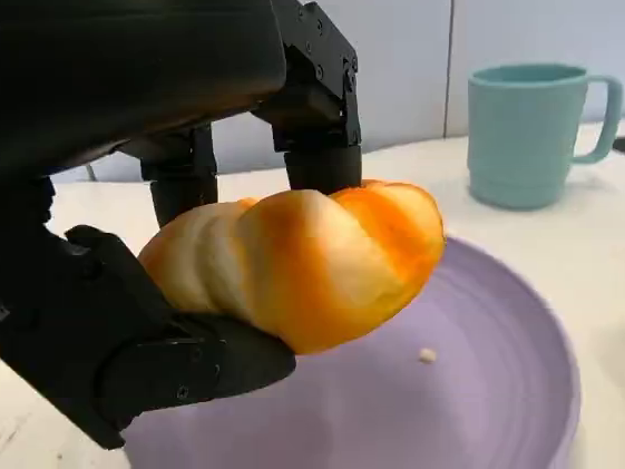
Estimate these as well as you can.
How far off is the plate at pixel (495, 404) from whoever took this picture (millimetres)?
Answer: Its depth is about 182 mm.
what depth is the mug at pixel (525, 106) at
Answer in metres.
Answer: Approximately 0.295 m.
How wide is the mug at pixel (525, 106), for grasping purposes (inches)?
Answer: Looks like 4.1 in.
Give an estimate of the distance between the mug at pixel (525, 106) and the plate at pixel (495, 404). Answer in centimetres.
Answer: 20.2 cm or so.
